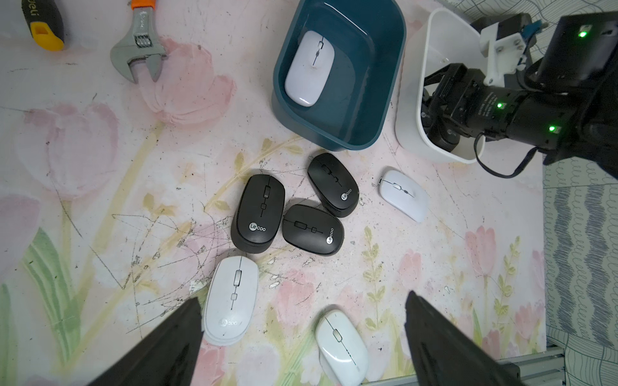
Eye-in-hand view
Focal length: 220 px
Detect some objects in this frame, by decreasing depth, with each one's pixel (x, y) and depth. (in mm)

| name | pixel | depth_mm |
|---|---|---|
| white plastic bin | [446, 38] | 428 |
| blue plastic bin | [367, 37] | 385 |
| white computer mouse | [398, 189] | 366 |
| black computer mouse | [338, 191] | 316 |
| white computer mouse | [307, 76] | 313 |
| white computer mouse | [342, 347] | 303 |
| black computer mouse | [310, 229] | 300 |
| black computer mouse | [256, 221] | 270 |
| adjustable wrench | [141, 42] | 255 |
| white computer mouse | [229, 308] | 253 |

